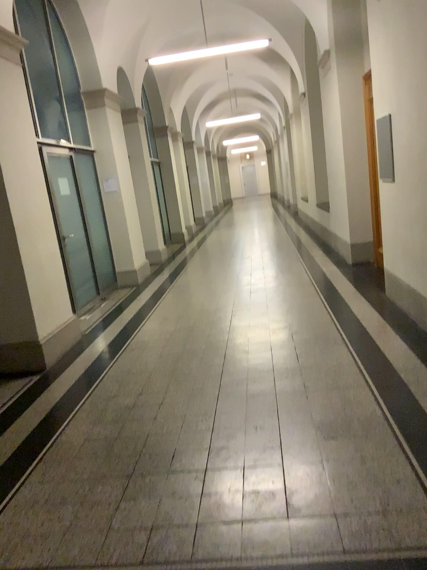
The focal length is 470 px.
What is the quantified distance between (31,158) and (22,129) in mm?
261

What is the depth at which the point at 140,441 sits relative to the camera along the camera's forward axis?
9.31 feet

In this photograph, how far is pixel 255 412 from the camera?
9.86 ft

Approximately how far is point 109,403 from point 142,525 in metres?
1.40

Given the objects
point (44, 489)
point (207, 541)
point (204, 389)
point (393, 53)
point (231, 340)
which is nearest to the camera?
point (207, 541)

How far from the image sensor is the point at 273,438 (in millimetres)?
2668

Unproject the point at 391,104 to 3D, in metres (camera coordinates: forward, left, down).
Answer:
(4.03, -1.52, -1.48)

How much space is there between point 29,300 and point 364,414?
3.05 metres

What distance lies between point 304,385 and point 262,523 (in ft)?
4.48

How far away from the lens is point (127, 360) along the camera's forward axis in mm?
4246

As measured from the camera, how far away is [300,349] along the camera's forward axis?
3.95 meters

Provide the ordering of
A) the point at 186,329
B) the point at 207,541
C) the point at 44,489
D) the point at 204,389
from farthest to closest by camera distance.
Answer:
the point at 186,329 > the point at 204,389 > the point at 44,489 > the point at 207,541

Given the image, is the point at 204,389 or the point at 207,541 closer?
the point at 207,541

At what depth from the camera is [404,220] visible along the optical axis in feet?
14.3

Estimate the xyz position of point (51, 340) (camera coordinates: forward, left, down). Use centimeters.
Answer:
(456, 155, 60)

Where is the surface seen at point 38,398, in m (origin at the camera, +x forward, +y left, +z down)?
(3.69, 1.36, 0.93)

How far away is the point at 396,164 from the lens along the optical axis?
13.9 ft

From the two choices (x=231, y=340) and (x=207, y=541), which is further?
(x=231, y=340)

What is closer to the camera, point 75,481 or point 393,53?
point 75,481

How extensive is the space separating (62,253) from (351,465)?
11.9ft

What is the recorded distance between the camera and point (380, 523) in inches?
76.6

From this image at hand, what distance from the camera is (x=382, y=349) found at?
3.69m

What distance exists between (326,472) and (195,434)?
837mm
